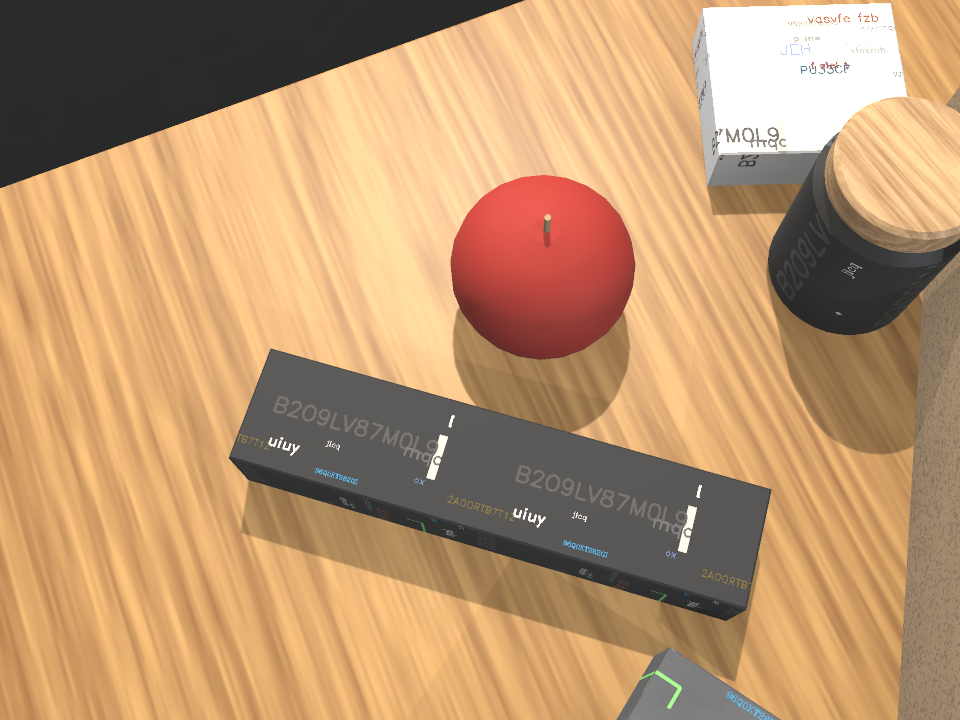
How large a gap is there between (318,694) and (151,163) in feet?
0.82

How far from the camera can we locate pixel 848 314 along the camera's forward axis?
44.4 cm

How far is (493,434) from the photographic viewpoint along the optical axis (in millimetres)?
418

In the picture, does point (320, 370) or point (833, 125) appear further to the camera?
point (833, 125)

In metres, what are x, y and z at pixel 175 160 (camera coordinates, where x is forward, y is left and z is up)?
(0.502, 0.140, 0.092)

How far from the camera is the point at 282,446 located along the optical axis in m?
0.42

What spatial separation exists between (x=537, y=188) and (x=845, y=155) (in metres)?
0.11

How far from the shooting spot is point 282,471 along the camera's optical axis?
41.4 centimetres

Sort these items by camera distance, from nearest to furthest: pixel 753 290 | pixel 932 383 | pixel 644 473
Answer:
pixel 644 473 → pixel 932 383 → pixel 753 290

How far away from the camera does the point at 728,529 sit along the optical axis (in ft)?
1.33

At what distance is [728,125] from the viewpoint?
47.2 cm

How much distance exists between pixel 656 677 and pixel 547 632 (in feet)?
0.19

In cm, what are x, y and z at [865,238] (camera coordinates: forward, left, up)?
(39.4, -13.9, 4.4)

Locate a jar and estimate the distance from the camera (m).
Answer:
(872, 218), 0.384 m

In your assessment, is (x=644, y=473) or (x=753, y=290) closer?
(x=644, y=473)

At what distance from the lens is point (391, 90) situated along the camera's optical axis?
51.3 cm

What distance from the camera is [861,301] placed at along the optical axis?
431mm

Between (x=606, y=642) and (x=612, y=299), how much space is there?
0.13 meters
